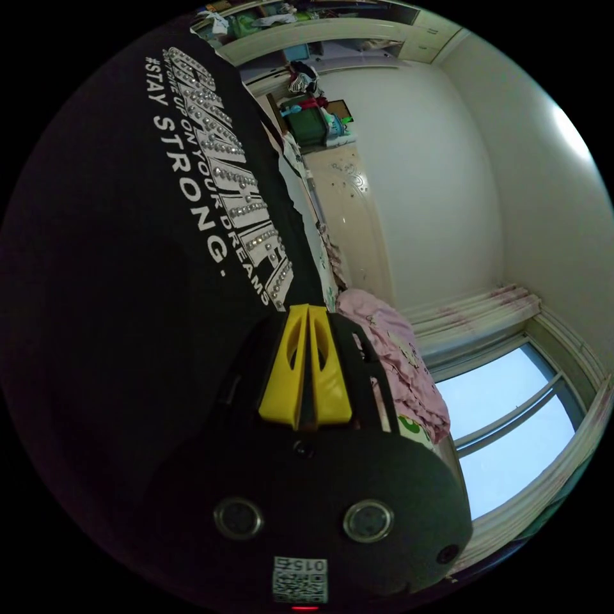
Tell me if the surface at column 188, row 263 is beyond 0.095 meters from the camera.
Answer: yes
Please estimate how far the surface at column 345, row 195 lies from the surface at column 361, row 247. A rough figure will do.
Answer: 0.9 meters
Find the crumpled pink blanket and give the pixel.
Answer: column 397, row 364
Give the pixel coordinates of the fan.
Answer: This image doesn't seem to have a fan in it.
